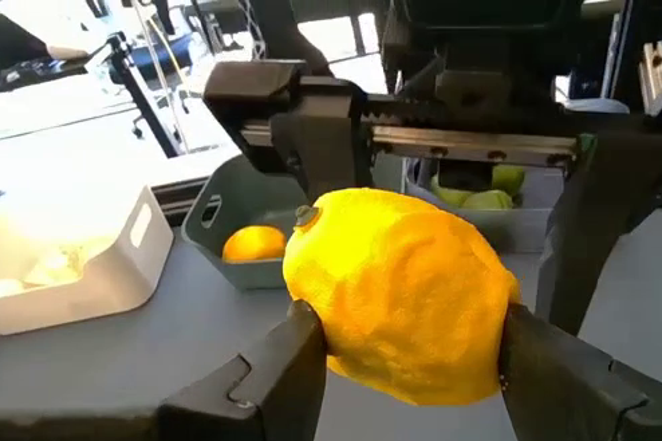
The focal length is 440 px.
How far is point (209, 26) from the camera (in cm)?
82.9
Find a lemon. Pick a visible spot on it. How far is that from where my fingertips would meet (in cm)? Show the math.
Where the fingertips would meet: at (416, 322), depth ~ 11.0 cm
Lemon: at (397, 274), depth ~ 8.4 cm
Ahead = object depth - fingertip depth = 8.4 - 11.0 = -2.6 cm
Right of the fingertips ~ -0.6 cm
Down from the fingertips ~ -1.4 cm
Total distance = sqrt(ahead**2 + right**2 + down**2) = sqrt((-2.6)**2 + (-0.6)**2 + (-1.4)**2) = 3.0 cm
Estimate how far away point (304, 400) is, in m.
0.076
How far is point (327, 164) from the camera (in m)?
0.145
